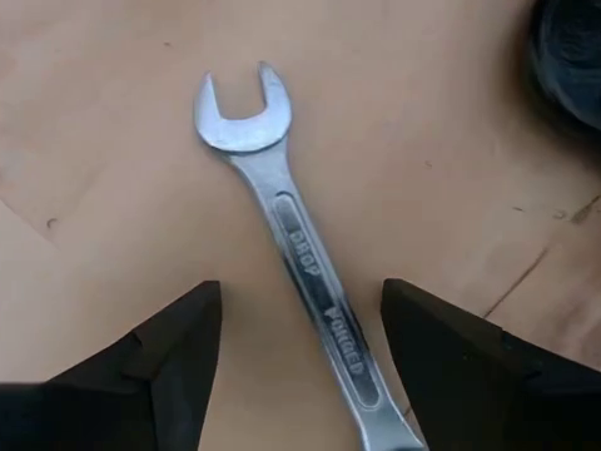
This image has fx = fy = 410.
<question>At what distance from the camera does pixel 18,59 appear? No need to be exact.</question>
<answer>0.10 meters</answer>
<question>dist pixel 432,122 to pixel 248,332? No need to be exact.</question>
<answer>0.07 meters</answer>
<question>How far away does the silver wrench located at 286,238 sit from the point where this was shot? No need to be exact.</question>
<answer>0.11 meters</answer>
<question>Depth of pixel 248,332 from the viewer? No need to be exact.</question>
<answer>0.11 meters</answer>
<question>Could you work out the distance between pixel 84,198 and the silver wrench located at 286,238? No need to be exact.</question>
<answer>0.05 meters</answer>
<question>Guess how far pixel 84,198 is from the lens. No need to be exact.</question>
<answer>0.10 meters</answer>
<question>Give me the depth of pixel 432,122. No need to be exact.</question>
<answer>0.11 meters</answer>
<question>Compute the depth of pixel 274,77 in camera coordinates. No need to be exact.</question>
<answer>0.11 meters</answer>
